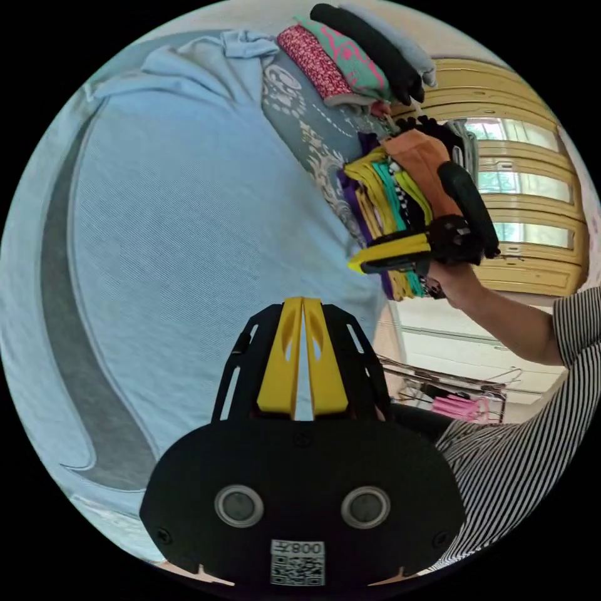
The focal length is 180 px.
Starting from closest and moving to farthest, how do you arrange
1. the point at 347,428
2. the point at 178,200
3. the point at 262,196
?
the point at 347,428, the point at 178,200, the point at 262,196

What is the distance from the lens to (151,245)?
13.4 centimetres

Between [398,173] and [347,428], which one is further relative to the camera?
[398,173]

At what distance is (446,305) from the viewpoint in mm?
1548

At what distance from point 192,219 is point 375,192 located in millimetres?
338

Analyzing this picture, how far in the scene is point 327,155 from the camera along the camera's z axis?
27.4 cm

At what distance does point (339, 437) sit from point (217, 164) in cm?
27.2

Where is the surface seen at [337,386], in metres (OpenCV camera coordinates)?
(0.014, 0.034, 0.069)

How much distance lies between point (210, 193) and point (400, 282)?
17.80 inches

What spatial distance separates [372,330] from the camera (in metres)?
0.374

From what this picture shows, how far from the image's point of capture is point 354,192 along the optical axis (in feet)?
1.035

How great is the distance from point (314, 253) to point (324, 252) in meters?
0.022

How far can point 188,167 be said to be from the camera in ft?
0.452

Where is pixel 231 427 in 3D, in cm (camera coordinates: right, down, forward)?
(-2.4, 4.1, 4.8)

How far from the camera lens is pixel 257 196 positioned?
201 millimetres

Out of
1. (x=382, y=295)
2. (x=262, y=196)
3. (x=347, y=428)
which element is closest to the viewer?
(x=347, y=428)

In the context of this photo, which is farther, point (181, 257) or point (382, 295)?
point (382, 295)

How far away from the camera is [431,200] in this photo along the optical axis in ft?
0.794

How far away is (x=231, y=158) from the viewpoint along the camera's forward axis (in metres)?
0.166

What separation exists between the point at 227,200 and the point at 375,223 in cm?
30.8

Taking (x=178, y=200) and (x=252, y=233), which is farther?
(x=252, y=233)

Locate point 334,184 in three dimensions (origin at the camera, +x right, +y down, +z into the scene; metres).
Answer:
(0.062, -0.243, 0.295)

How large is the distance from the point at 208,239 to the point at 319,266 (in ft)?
0.567
